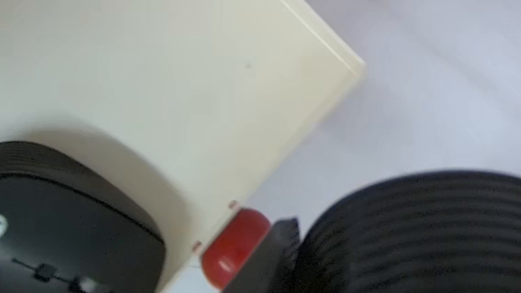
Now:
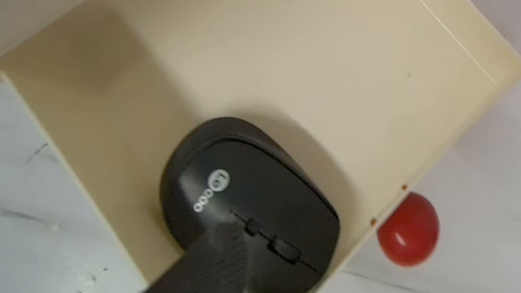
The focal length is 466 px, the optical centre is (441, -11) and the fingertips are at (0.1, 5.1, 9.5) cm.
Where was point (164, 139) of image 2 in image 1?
out of view
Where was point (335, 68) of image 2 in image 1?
[154, 66]
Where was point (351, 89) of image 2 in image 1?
[175, 90]
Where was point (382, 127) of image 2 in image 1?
[215, 132]
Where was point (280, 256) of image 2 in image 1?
out of view
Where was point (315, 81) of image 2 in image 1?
[128, 84]
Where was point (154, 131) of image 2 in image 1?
out of view
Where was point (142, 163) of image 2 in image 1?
out of view
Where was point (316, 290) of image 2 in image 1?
out of view
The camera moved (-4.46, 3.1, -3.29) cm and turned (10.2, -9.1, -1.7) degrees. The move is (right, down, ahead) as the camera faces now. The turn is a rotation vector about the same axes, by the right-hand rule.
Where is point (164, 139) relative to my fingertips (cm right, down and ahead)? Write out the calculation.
Same point in image 1: out of view, so can't triangulate
Depth by eye ≈ 25.8 cm
Right of the camera ≈ -15.3 cm
Down from the camera ≈ 7.8 cm
From the fingertips = (right, down, depth) − fingertips = (-15.3, 7.8, 25.8) − (0.1, 5.1, 9.5) = (-15.4, 2.7, 16.3) cm
Would the fingertips close on that exact spot? no
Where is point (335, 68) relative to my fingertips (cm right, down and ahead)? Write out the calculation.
Same point in image 1: (154, 66)
Lens distortion: small
Without the rotation = (154, 66) rotated by (-10.2, 9.1, 1.7) degrees = (235, 137)
Shift in x = 235 − 335 = -100 px
Pixels from centre = 235 − 441 = -206 px
Depth = (focal length × move right − pixels from centre × move ahead) ÷ shift = (466 × (-4.46) − (-206) × (-3.29)) ÷ (-100) = (-2078.36 − 677.74) ÷ (-100) = -2756.1 ÷ (-100) = 27.6 cm
Right of the camera ≈ -6.3 cm
Down from the camera ≈ 4.3 cm
From the fingertips = (right, down, depth) − fingertips = (-6.3, 4.3, 27.6) − (0.1, 5.1, 9.5) = (-6.4, -0.8, 18.1) cm
Would the fingertips close on that exact spot? no
